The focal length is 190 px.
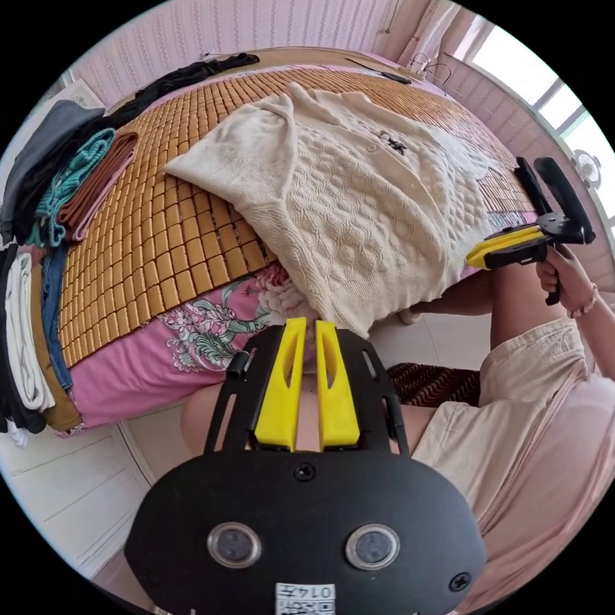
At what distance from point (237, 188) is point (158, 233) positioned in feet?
0.44

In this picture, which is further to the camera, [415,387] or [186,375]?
[415,387]

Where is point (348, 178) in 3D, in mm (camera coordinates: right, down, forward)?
(58, -189, 246)

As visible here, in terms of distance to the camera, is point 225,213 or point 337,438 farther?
point 225,213

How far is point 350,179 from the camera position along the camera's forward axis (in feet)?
0.81

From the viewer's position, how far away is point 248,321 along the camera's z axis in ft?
0.73

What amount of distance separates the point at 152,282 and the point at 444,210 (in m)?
0.46

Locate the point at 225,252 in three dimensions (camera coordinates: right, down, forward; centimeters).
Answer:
(-10.5, -7.1, 23.3)

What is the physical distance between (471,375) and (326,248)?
40.9 cm

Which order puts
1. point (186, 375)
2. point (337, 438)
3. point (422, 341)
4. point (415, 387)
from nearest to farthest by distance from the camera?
point (337, 438), point (186, 375), point (415, 387), point (422, 341)

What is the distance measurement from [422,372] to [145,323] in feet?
2.19

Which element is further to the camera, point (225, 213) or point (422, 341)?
point (422, 341)

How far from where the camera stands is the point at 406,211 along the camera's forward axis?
0.25m

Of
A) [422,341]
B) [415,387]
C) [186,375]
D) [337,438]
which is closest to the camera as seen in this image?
[337,438]

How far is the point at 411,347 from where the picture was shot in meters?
0.83

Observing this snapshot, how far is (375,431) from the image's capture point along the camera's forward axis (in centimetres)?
5.8

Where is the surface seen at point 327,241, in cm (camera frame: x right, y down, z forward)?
(2.3, -8.0, 22.8)

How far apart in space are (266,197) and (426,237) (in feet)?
0.76

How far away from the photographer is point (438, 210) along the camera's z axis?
258 mm

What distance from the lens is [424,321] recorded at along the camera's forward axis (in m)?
0.87

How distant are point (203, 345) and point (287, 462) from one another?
0.21 metres

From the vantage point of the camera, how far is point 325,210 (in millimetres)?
230

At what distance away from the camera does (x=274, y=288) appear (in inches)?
9.10
